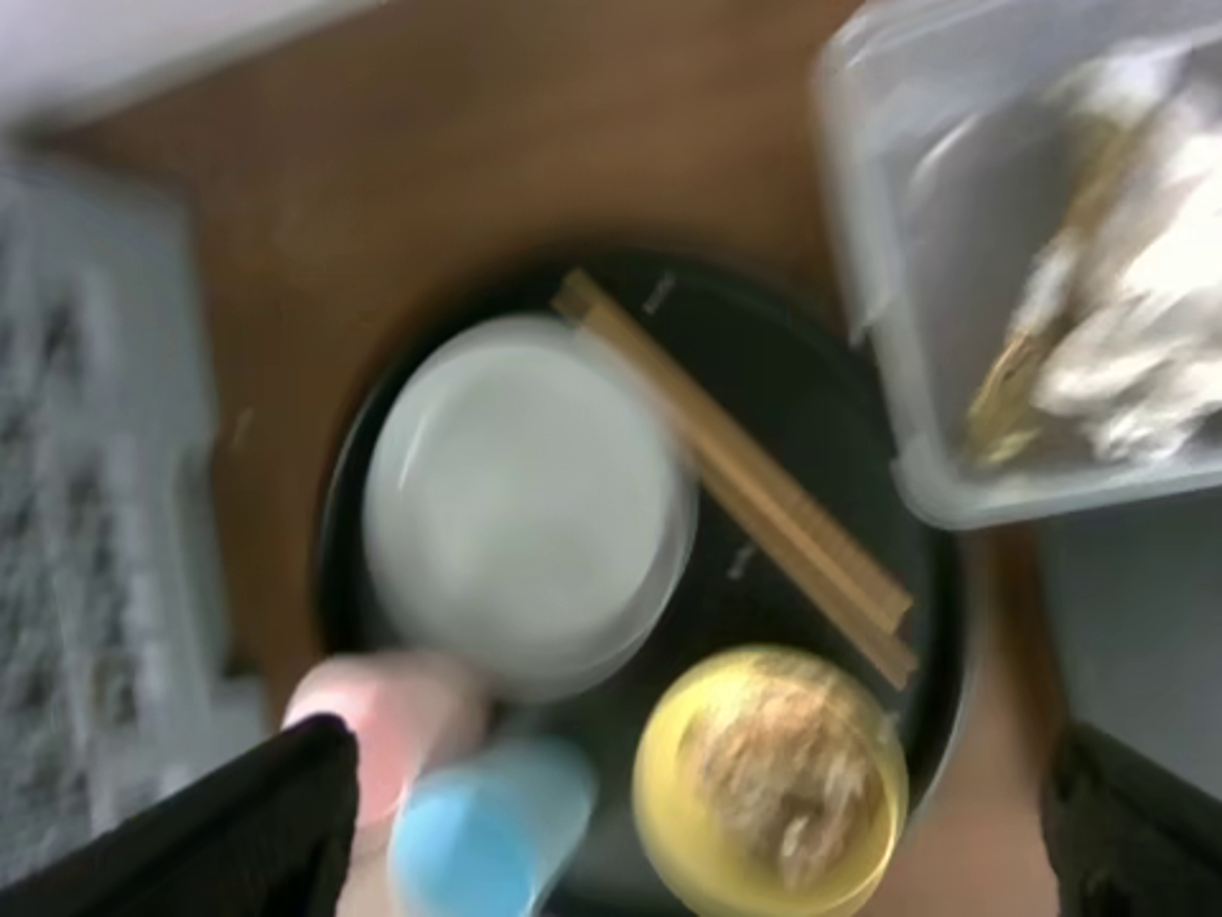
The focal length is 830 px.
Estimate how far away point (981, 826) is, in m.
0.386
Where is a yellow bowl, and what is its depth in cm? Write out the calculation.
Position in the image: (683, 849)
Edges: (635, 781), (905, 781)
Size in pixels = 905 - 635 = 270 px
Actual size ≈ 12.2 cm
Depth = focal length · actual size / size in pixels = 830 · 12.2 / 270 = 37.5 cm
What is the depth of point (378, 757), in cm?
40.1
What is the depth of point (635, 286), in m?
0.428
